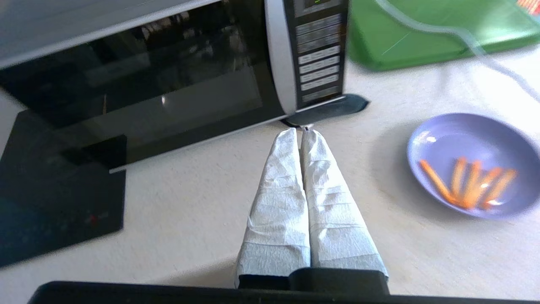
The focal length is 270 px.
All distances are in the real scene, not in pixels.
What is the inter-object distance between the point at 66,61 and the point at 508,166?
0.667 metres

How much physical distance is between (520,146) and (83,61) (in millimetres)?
665

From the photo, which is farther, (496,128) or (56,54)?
(496,128)

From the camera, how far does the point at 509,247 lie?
1.246 ft

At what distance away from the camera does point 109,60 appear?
350mm

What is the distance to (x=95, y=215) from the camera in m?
0.508

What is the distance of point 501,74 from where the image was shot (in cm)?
54.1

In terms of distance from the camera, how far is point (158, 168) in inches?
21.38

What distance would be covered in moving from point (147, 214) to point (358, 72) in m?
0.525

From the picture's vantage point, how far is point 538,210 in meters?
0.399

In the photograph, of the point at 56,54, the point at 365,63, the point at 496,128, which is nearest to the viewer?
the point at 56,54

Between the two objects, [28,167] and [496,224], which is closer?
[496,224]

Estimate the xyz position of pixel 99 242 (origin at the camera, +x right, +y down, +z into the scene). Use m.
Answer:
(-0.309, 0.162, 0.482)

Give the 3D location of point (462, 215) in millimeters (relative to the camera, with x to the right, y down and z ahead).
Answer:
(294, 96, 411)

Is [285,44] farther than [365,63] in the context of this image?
No

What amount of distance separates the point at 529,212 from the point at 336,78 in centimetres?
35.0

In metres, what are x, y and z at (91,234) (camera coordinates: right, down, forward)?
(-0.329, 0.149, 0.490)

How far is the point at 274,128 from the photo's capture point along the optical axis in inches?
21.67

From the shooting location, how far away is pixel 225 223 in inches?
18.22

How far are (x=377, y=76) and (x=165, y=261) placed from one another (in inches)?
21.81

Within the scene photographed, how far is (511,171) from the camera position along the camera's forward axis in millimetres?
427

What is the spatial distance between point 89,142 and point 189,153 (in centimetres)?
17.3

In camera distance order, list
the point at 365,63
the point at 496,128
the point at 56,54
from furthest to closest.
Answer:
the point at 365,63 > the point at 496,128 > the point at 56,54
